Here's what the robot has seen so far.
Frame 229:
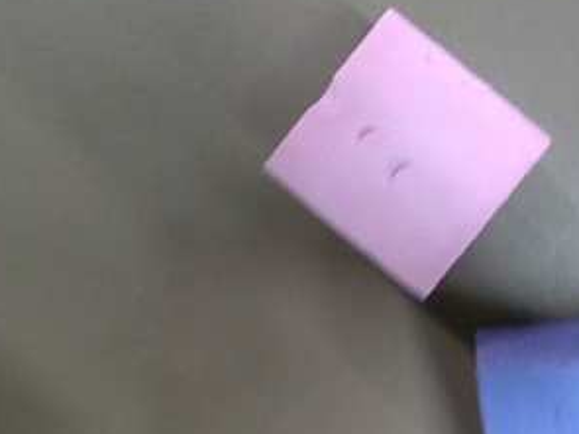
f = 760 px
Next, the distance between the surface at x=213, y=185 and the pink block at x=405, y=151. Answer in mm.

94

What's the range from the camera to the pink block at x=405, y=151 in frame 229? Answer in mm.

216

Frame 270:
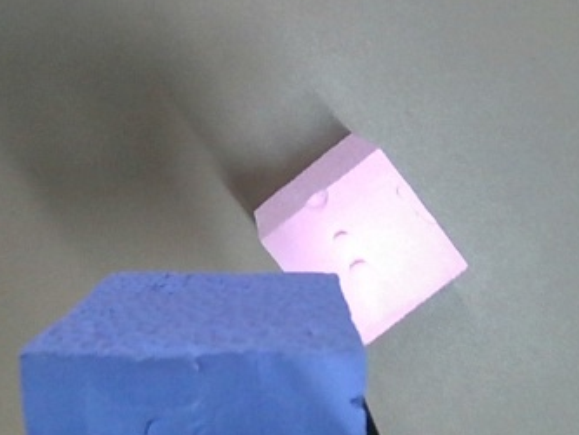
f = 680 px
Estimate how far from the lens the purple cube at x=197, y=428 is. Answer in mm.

122

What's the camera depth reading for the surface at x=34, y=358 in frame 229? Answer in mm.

304

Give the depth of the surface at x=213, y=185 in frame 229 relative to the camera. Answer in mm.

288

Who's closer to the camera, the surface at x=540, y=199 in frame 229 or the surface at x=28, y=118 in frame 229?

surface at x=540, y=199 in frame 229

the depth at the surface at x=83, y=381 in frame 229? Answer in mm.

300

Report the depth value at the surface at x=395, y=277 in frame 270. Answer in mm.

271

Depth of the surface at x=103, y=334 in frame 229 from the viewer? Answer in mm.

298

